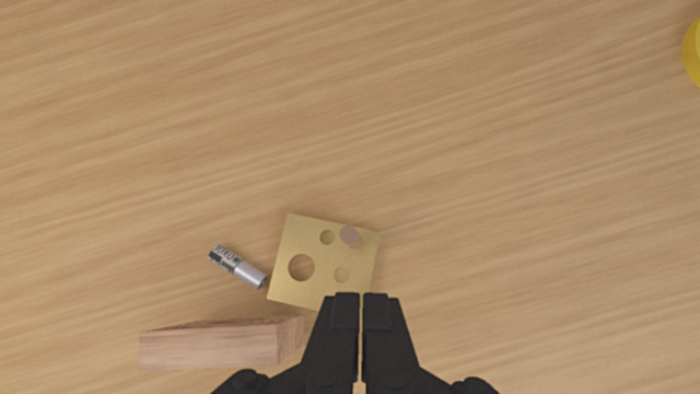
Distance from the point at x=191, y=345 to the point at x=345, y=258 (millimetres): 129 mm
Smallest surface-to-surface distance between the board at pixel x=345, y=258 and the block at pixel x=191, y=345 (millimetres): 6 mm
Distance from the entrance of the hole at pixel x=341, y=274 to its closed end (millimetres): 4 mm
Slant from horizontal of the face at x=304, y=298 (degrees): 0 deg
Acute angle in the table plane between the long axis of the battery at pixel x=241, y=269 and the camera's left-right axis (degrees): 31 deg
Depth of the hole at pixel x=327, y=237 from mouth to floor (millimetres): 9 mm
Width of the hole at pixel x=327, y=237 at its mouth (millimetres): 13 mm
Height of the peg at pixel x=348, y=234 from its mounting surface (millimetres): 52 mm
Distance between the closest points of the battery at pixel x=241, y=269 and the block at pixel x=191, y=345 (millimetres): 21 mm
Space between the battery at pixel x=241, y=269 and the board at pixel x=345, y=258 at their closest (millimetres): 5 mm
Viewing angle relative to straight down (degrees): 12 deg
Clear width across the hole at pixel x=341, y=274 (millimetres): 13 mm
